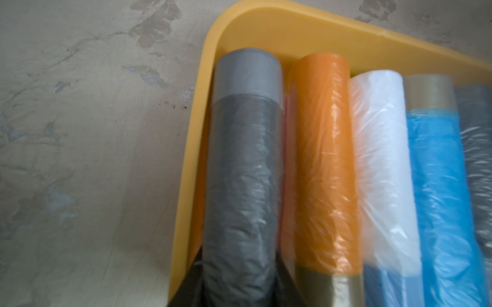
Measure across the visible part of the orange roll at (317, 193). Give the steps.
Physical span ~ 12.1 cm
Edges: (309, 55), (323, 275)
Span in the image = sqrt((323 - 309)**2 + (275 - 55)**2) = 220 px
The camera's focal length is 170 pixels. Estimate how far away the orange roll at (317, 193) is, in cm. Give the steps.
Distance from the camera = focal length * physical span / span in the image = 170 * 12.1 / 220 = 9.3 cm
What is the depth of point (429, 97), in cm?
12.5
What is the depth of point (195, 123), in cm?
9.6
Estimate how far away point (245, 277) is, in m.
0.06
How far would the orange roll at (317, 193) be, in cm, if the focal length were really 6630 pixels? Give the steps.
Distance from the camera = focal length * physical span / span in the image = 6630 * 12.1 / 220 = 364.6 cm
